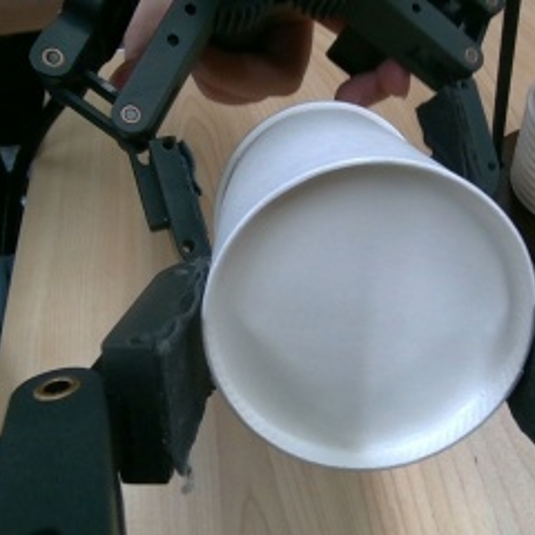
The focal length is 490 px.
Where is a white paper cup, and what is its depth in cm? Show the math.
Position in the image: (368, 297)
Edges: (256, 432), (446, 170)
Apparent size = sqrt((446 - 256)^2 + (432 - 170)^2) = 324 px
Physical size ≈ 5.2 cm
Depth = focal length * physical size / apparent size = 490 * 5.2 / 324 = 7.9 cm
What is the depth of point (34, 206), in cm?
33.5
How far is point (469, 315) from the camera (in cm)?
8.3
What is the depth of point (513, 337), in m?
0.082
